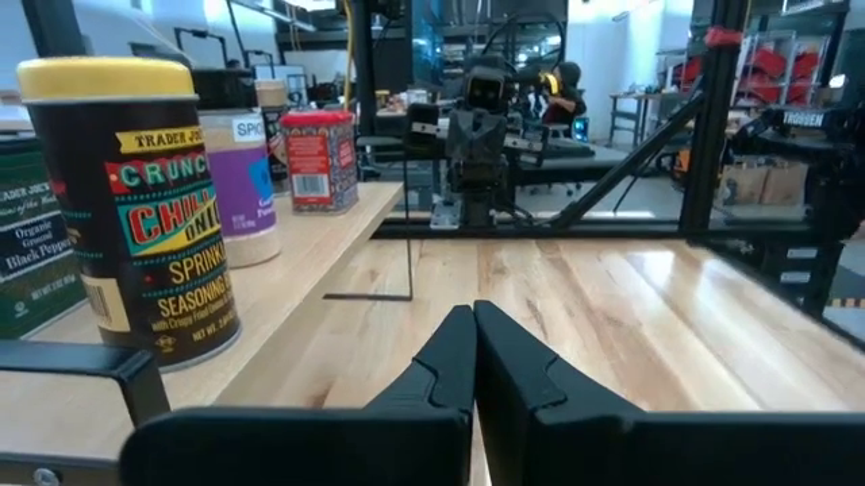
Left or right of the gripper: the yellow lid located at (58,78)?
Left.
In the gripper's camera frame: up or down to point at the yellow lid located at (58,78)?
Up.
How far does the hand need to go straight ahead to be even with the yellow lid located at (58,78)?
Roughly 4.4 cm.
